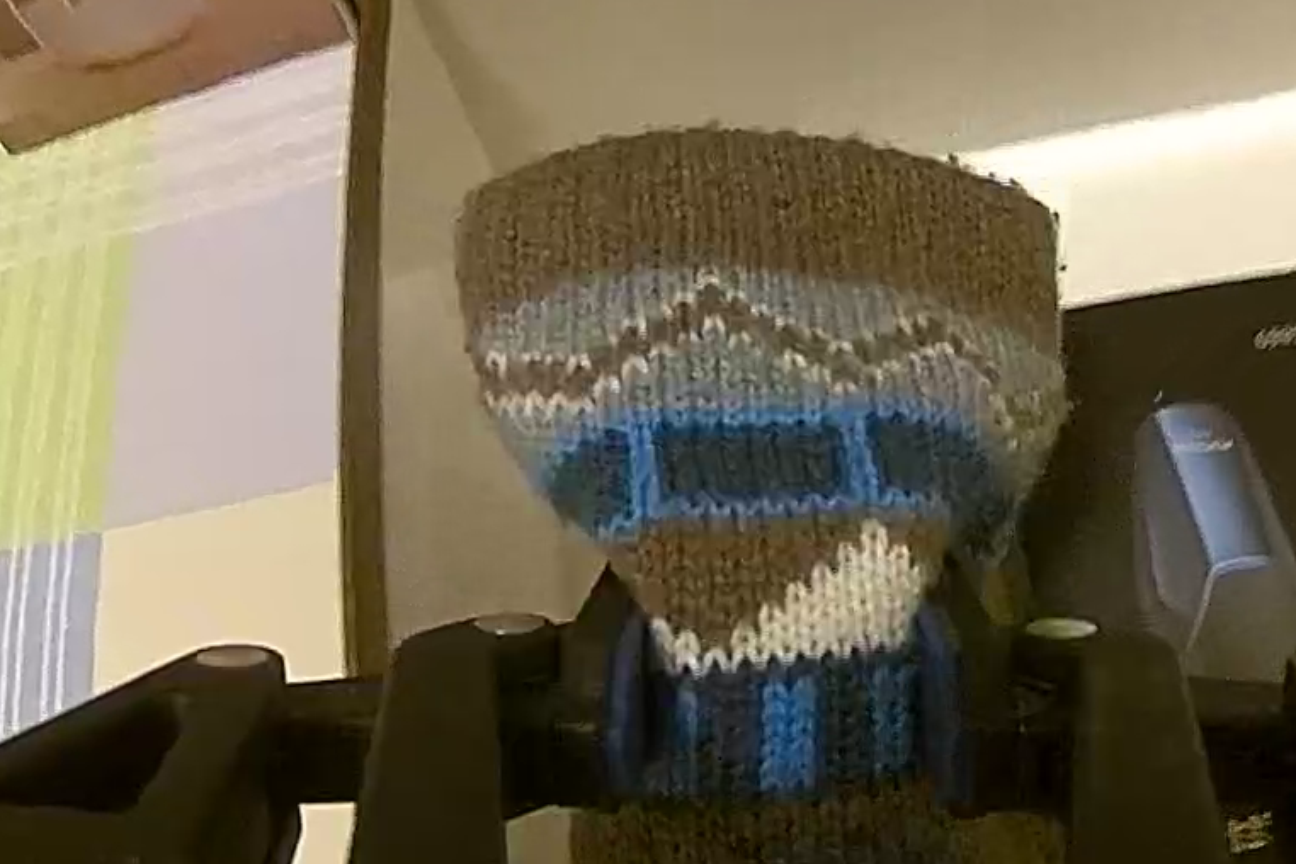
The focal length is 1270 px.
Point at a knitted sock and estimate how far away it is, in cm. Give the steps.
Pixel: (761, 361)
Edges: (531, 478), (1047, 447)
Size in pixels = √((1047 - 531)² + (478 - 447)²) = 517 px
True size ≈ 6.3 cm
Distance = focal length × true size / size in pixels = 1270 × 6.3 / 517 = 15.5 cm
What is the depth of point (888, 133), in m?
0.312
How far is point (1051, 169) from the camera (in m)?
0.322
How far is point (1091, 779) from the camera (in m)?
0.078
